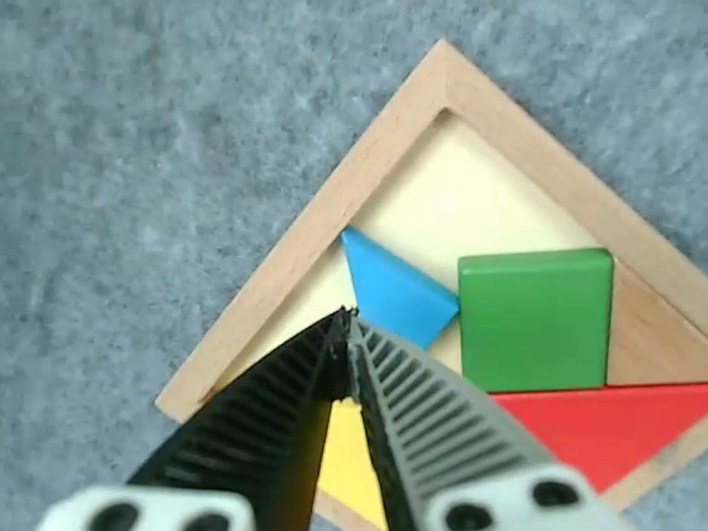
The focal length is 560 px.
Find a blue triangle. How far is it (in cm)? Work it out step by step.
Location: (399, 296)
Opposite edges: (347, 266), (443, 328)
Size in the image = √((443 - 347)² + (328 - 266)²) = 114 px
Actual size ≈ 2.8 cm
Distance from the camera = focal length × actual size / size in the image = 560 × 2.8 / 114 = 13.8 cm
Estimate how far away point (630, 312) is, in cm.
13.6
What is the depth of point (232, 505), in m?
0.073
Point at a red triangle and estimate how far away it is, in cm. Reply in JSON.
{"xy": [615, 423], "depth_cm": 14.5}
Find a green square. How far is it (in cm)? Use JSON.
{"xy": [535, 321], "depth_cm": 13.7}
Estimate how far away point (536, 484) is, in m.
0.076
